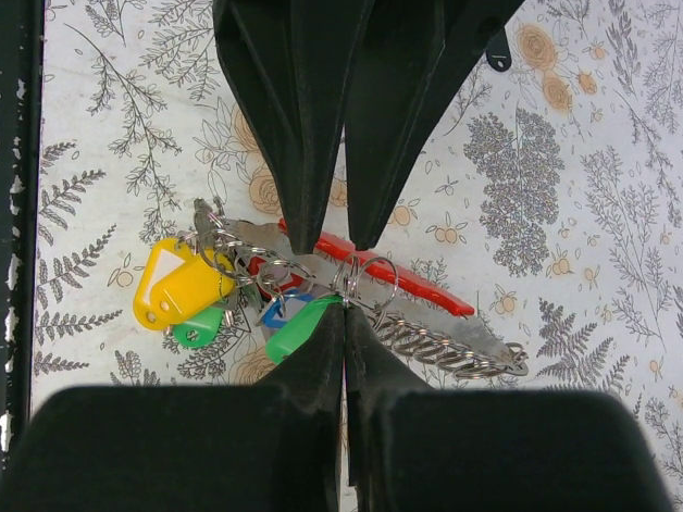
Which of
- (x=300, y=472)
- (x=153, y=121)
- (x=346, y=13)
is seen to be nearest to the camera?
(x=300, y=472)

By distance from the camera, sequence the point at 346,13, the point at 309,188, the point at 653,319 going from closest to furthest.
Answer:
the point at 346,13 < the point at 309,188 < the point at 653,319

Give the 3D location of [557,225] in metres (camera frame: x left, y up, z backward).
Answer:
(-0.158, 0.022, -0.308)

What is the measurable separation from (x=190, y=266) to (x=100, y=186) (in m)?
0.072

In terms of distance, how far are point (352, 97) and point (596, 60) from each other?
1.044 feet

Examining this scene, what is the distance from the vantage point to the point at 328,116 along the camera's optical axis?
11.5 cm

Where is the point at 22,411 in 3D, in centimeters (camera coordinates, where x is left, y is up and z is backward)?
(14.1, -6.9, -18.7)

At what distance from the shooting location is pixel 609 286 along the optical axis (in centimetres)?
31.4

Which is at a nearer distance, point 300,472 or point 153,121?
point 300,472

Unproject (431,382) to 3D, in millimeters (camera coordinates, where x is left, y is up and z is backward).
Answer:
(-54, -76, -253)

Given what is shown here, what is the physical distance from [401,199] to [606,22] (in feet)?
0.921

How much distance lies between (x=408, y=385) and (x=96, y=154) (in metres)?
0.208

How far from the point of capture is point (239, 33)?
138 millimetres

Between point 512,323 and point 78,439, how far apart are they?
28.3 cm

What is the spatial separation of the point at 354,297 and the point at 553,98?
0.903 ft

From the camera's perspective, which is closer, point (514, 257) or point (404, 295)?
point (404, 295)

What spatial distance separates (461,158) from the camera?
0.956 feet

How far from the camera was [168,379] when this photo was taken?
0.681ft

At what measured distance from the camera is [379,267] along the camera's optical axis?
22.4 centimetres

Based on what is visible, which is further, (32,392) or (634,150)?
(634,150)

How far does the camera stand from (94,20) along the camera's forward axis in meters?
0.230

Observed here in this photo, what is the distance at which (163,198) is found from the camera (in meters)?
0.223

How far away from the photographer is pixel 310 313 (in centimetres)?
16.2
